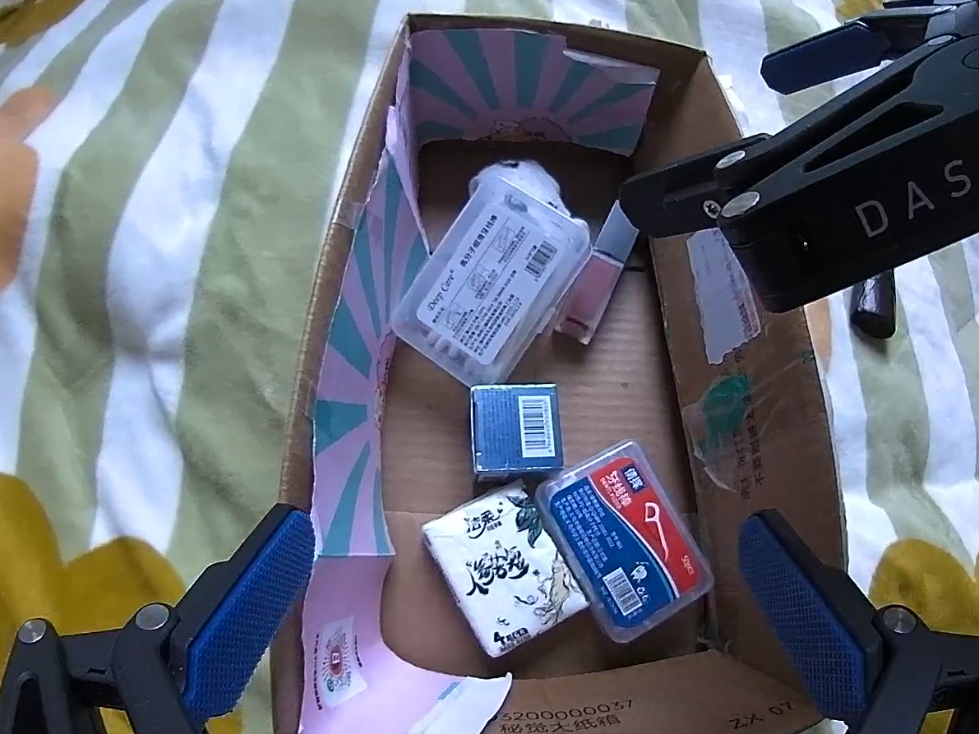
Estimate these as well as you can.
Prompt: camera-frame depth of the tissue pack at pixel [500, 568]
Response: 19.3 cm

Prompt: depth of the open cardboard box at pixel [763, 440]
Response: 18.2 cm

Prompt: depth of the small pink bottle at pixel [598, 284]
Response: 25.6 cm

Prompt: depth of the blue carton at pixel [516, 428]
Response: 20.9 cm

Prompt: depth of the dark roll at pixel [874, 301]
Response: 29.6 cm

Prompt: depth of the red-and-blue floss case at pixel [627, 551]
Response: 19.9 cm

